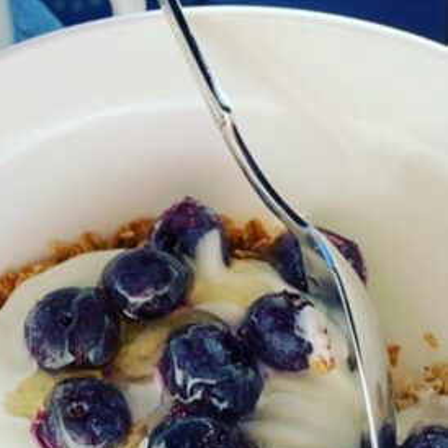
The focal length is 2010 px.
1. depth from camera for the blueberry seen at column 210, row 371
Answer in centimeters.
27.8 centimeters
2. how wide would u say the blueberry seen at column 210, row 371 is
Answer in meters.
0.015 meters
